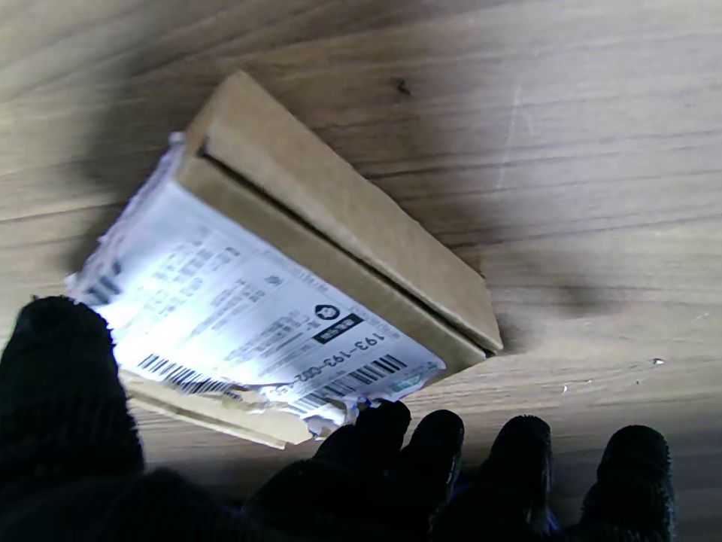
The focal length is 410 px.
Which is closer to where the photo was taken from, the spot at (278,44) or the spot at (465,229)?
The spot at (278,44).
The spot at (475,169) — depth? Report lengths in cm.
11.8 centimetres.
In this picture, how far from the camera is the box seen at (318,248)? Report lengths in cm.
10.1 centimetres.
How far back from the spot at (514,232) is the spot at (639,412) along the optical axis? Report lengths in cm.
8.2 centimetres.
